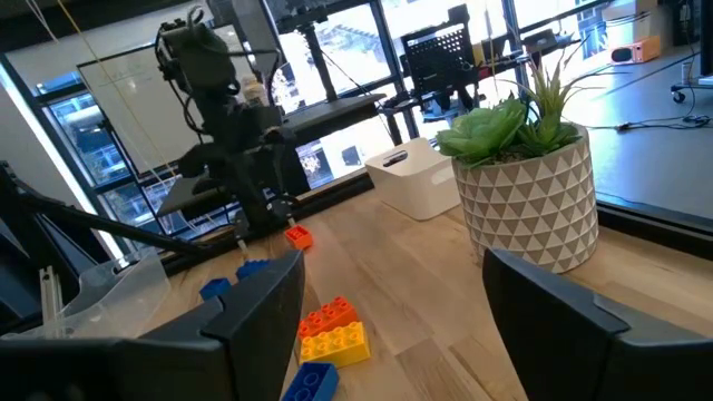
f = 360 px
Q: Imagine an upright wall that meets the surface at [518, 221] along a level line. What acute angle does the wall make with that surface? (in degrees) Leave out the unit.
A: 0
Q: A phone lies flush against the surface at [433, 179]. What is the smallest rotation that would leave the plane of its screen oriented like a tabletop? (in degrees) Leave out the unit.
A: 86
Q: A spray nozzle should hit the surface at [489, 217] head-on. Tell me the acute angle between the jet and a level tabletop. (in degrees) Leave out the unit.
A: 1
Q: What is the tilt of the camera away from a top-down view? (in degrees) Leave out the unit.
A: 70
